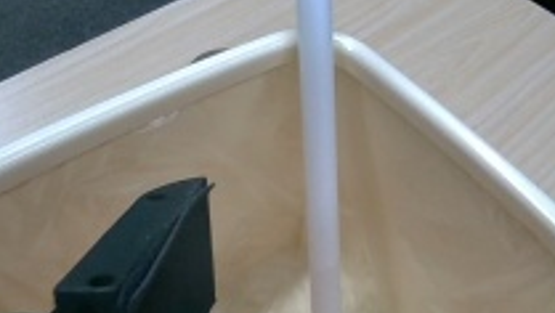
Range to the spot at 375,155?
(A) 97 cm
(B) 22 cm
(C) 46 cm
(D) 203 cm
(B) 22 cm
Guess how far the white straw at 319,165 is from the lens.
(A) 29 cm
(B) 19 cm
(B) 19 cm
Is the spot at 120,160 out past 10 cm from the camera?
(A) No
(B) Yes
(B) Yes
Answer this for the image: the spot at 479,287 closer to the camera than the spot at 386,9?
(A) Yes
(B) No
(A) Yes
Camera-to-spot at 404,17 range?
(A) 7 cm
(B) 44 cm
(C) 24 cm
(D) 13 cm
(B) 44 cm
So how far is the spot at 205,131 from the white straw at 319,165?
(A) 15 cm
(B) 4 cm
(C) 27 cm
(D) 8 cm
(B) 4 cm
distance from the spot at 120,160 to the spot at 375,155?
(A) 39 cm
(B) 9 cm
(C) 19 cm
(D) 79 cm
(B) 9 cm
